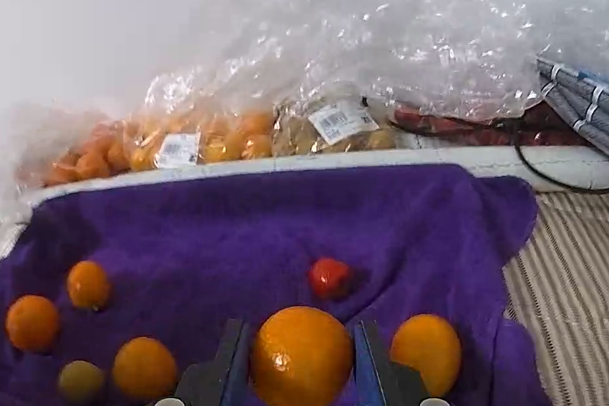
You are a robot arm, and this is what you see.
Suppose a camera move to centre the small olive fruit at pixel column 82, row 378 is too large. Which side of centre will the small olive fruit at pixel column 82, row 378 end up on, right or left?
Right.

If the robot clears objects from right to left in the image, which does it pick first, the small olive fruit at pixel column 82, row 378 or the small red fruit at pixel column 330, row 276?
The small red fruit.

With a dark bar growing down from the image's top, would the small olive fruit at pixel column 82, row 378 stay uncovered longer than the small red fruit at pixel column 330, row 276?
Yes.

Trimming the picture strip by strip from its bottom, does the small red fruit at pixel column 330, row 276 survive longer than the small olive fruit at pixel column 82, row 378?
Yes.

